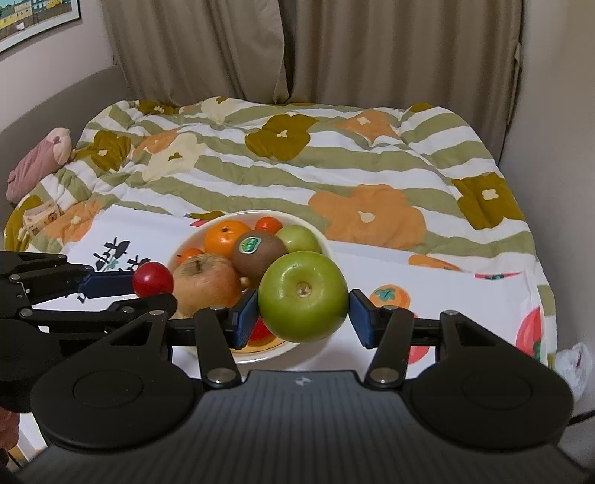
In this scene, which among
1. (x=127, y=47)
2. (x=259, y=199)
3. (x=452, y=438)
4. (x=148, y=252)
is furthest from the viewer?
(x=127, y=47)

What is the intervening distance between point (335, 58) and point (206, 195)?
0.828 meters

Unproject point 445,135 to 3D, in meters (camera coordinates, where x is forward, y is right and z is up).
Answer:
(0.818, 0.495, 0.319)

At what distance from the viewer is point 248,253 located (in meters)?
0.249

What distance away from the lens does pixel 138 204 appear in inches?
30.50

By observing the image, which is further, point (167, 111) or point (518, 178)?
point (167, 111)

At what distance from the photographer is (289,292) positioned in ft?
0.420

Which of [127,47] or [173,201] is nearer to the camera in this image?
[173,201]

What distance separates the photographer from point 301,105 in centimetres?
116.0

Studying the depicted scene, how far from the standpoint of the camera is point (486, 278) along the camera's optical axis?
0.952ft

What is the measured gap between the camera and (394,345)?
0.233 ft

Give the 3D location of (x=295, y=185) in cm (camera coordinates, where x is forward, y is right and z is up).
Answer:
(74.2, -1.5, 11.6)

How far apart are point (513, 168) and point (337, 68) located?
2.968 feet

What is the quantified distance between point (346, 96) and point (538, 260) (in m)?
1.050

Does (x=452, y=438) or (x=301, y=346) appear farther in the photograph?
(x=301, y=346)

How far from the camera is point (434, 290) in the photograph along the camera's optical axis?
28.8 centimetres

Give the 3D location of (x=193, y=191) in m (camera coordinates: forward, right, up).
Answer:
(0.785, -0.323, 0.114)

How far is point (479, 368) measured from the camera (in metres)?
0.052

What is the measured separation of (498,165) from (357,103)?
75.9 cm

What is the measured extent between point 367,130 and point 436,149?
10.06 inches

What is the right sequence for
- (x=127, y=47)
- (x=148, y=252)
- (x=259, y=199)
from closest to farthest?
(x=148, y=252) < (x=259, y=199) < (x=127, y=47)

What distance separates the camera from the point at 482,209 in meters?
0.619

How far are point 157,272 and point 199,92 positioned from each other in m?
1.469
